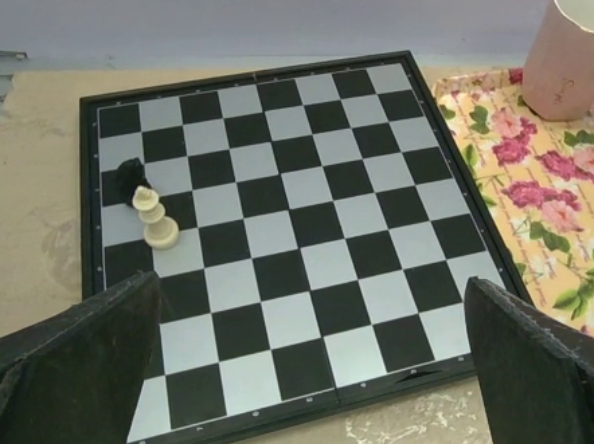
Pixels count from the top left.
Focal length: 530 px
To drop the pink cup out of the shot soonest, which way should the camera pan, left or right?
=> left
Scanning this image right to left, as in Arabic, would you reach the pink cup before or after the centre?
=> before
